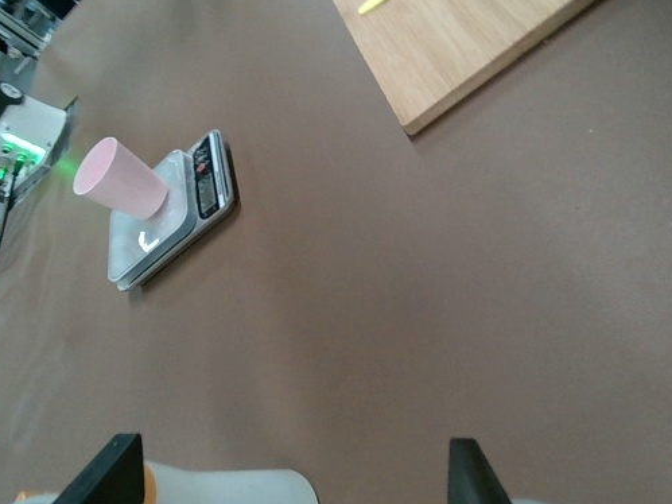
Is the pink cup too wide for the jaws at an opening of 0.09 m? no
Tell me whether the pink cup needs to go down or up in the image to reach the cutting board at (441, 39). up
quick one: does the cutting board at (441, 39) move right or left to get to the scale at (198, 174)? left
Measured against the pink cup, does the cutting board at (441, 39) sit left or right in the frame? right
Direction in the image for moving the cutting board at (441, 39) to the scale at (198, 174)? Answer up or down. down
